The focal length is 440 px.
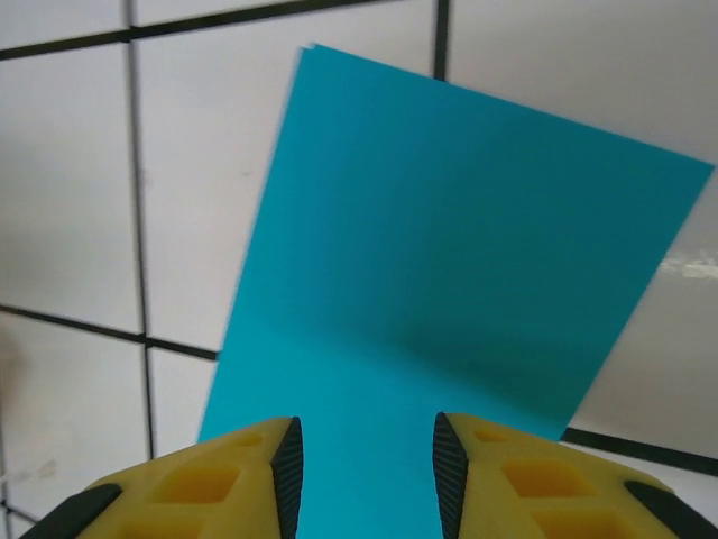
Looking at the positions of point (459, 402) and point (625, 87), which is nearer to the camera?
point (625, 87)

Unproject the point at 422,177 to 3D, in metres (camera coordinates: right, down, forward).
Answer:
(0.015, -0.023, 0.107)

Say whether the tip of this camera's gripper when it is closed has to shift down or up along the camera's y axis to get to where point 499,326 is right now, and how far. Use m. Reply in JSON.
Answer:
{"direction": "up", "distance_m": 0.022}

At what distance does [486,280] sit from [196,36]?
0.107 metres

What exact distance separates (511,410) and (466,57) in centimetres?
8.3

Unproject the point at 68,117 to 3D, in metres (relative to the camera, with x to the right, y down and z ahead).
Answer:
(-0.102, -0.055, 0.155)

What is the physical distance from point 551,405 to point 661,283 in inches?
1.40

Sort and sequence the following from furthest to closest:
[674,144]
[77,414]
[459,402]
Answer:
[77,414] → [459,402] → [674,144]

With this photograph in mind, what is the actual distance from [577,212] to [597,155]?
12 millimetres

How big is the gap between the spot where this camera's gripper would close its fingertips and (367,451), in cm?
3.5

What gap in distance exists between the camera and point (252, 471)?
0.222 ft

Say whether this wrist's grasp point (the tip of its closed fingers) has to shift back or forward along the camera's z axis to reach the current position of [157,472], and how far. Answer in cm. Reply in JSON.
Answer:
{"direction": "back", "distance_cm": 2.5}

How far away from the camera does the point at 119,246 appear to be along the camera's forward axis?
6.05 inches

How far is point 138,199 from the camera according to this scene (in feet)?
0.481

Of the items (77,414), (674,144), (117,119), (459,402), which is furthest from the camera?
(77,414)

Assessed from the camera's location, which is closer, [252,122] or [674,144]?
[674,144]

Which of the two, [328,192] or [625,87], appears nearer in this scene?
[625,87]

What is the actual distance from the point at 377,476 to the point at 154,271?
97 millimetres

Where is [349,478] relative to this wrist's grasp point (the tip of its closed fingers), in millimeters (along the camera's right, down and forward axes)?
(-5, 25, 35)

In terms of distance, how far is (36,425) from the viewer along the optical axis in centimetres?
19.2

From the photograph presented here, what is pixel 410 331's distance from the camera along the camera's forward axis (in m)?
0.114

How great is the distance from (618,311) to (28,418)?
23.2cm

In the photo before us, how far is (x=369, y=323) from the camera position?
11.8 cm

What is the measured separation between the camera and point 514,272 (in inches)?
3.99

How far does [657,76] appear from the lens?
85 millimetres

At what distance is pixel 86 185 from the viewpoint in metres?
0.156

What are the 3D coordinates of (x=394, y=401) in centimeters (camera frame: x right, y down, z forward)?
(1.0, 3.4, 11.9)
